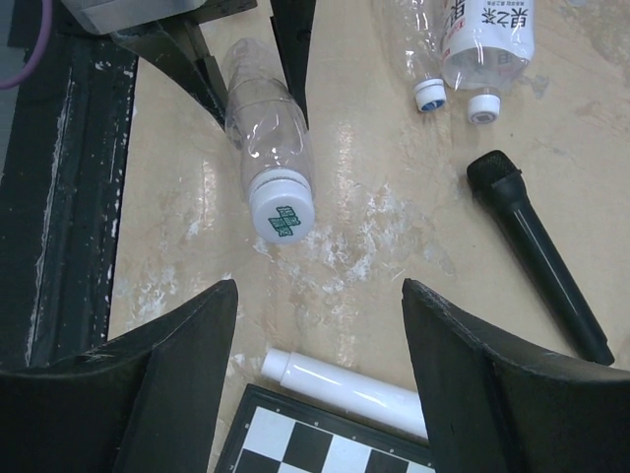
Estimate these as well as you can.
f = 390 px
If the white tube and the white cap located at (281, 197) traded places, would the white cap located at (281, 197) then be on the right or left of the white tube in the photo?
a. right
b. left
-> a
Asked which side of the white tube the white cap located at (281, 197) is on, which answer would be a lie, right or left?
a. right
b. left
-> a
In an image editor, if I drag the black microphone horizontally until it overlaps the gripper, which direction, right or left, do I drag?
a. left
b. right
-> a
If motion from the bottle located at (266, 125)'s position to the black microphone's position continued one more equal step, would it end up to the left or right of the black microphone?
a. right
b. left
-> a
